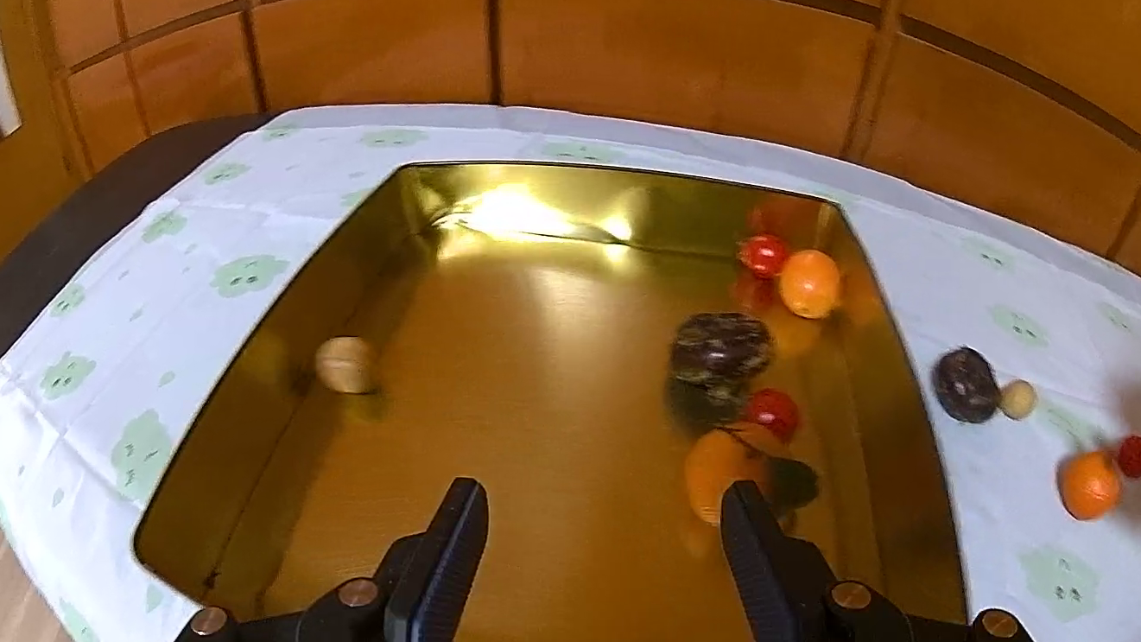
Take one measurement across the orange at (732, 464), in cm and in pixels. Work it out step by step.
Real size ~ 3.9 cm
Edges: (687, 496), (773, 436)
Apparent size = sqrt((773 - 687)**2 + (496 - 436)**2) = 105 px
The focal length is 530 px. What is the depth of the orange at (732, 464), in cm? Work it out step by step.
Depth = focal length * real size / apparent size = 530 * 3.9 / 105 = 19.7 cm
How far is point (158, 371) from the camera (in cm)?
24.4
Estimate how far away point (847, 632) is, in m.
0.067
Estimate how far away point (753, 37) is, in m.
0.425
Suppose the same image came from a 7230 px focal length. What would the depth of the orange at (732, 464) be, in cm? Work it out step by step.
Depth = focal length * real size / apparent size = 7230 * 3.9 / 105 = 268.5 cm
